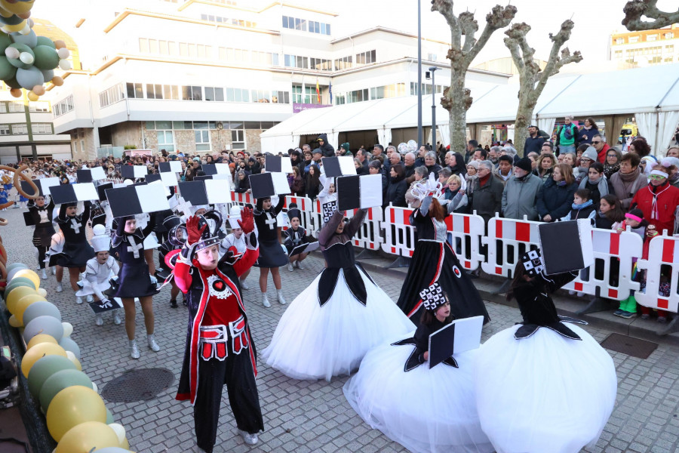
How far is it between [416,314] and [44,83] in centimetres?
435

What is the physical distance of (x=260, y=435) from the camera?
4.08 meters

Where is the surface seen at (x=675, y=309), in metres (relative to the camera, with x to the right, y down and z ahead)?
(3.84, 0.94, 5.37)

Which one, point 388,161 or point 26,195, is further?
point 388,161

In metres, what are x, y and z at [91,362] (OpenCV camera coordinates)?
(-3.06, 1.68, 5.81)

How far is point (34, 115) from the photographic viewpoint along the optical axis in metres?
69.6

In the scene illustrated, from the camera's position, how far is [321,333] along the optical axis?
4.84 m

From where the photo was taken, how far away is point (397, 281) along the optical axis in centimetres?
830

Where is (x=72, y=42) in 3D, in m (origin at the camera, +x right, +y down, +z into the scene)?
(-2.21, -1.52, 3.89)

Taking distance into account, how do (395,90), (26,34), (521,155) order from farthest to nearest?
(395,90)
(521,155)
(26,34)

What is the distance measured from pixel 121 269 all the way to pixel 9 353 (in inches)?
144

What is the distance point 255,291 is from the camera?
8195mm

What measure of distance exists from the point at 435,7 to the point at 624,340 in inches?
428

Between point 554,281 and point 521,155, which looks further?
point 521,155

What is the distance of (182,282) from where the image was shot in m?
3.66

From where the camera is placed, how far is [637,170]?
6516mm

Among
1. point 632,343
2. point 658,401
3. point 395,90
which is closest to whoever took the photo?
point 658,401

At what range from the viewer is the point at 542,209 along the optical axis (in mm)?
6906

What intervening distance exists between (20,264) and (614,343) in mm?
6609

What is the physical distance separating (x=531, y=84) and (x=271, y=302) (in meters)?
11.4

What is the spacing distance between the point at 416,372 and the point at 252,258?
1.64 meters

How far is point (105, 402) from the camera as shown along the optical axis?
476 centimetres

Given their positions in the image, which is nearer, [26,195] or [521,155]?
[26,195]
